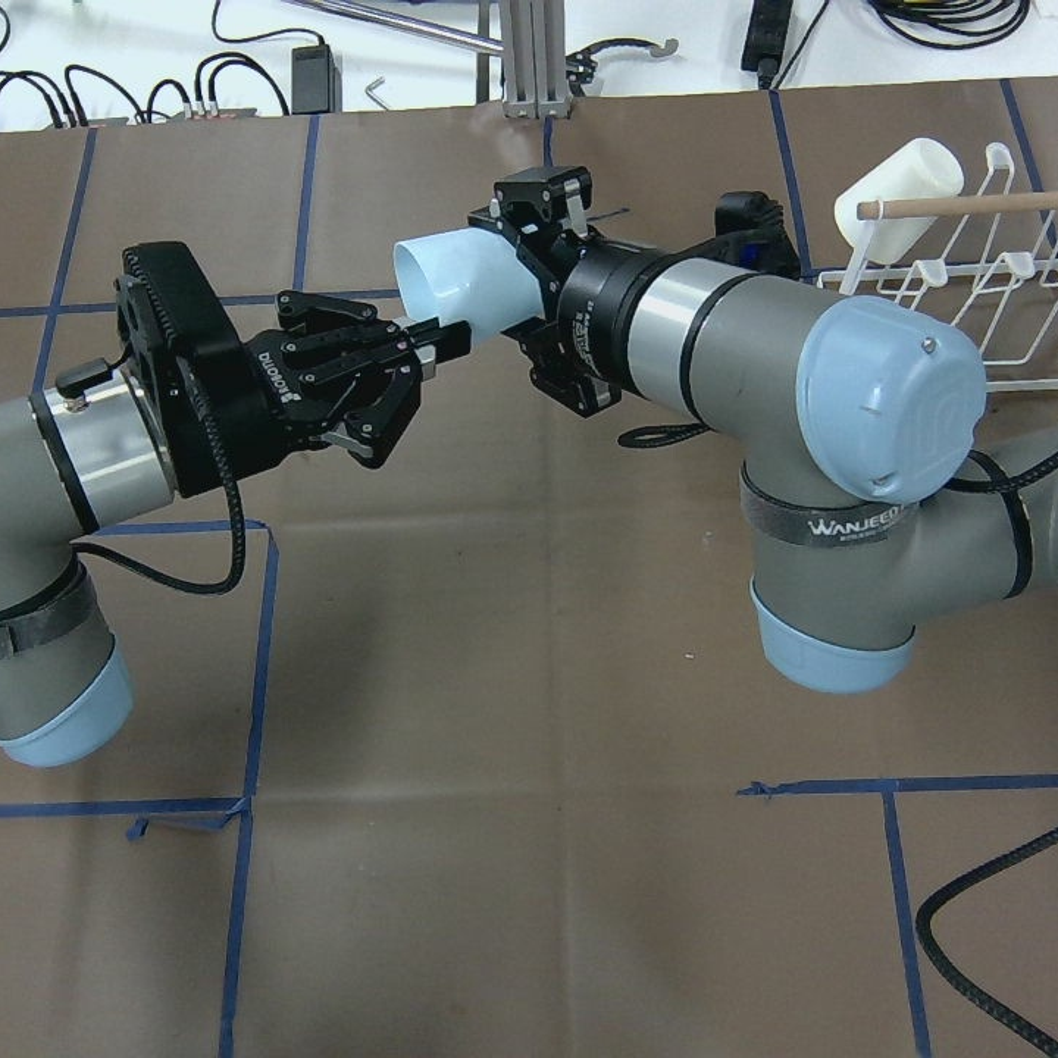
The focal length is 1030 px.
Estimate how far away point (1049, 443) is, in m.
0.488
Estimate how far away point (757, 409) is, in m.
0.435
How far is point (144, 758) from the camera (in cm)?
81.5
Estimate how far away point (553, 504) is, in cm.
89.0
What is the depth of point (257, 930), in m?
0.761
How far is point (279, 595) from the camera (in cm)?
86.6
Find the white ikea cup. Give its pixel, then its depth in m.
(917, 168), 0.817 m
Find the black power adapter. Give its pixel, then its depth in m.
(316, 80), 1.202 m
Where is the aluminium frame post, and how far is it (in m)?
(534, 31), 0.971 m
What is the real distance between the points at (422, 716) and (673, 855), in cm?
22.1
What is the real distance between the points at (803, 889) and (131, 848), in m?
0.508
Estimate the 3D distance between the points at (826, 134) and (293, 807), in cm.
82.0
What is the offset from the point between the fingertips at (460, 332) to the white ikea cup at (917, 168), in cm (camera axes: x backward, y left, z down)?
-21.3, -34.9, -17.2
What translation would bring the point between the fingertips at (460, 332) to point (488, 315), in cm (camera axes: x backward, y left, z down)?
-0.5, -1.6, -1.1
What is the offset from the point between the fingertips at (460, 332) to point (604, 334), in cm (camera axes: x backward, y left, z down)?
9.5, -7.8, 1.9
